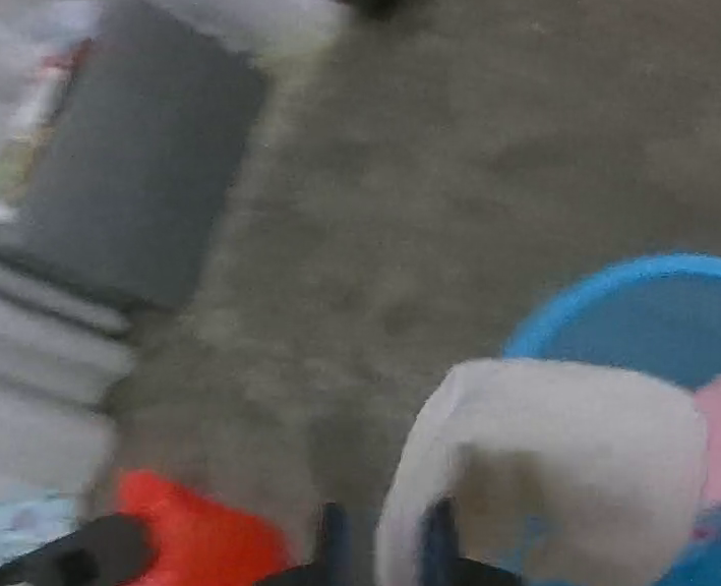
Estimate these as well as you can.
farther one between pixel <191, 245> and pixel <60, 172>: pixel <191, 245>
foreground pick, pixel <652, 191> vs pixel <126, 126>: pixel <652, 191>
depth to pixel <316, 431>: 78.0cm
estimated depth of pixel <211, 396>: 98.8cm
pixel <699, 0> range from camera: 61.9cm
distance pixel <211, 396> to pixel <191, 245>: 31.7cm
